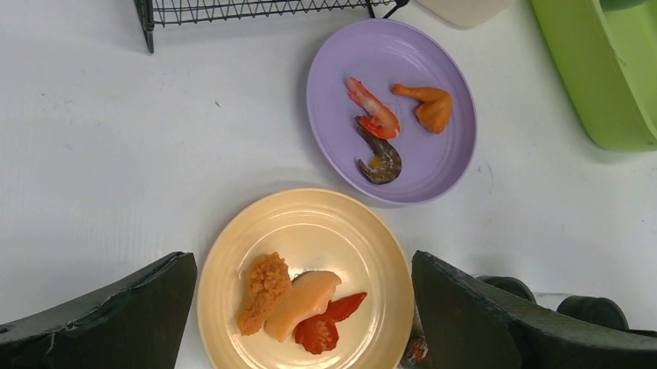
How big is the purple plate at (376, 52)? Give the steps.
Real span ≈ 19.7 cm
Opposite edges: (348, 25), (434, 197)
Span in pixels = √((434 - 348)² + (197 - 25)²) = 192 px
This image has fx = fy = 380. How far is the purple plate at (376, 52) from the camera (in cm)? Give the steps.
Depth = focal length · real span / span in pixels = 380 · 19.7 / 192 = 39.0 cm
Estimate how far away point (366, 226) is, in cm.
36.3
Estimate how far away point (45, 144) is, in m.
0.304
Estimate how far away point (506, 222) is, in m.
0.443
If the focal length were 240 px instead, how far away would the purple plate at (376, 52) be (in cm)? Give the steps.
Depth = focal length · real span / span in pixels = 240 · 19.7 / 192 = 24.6 cm
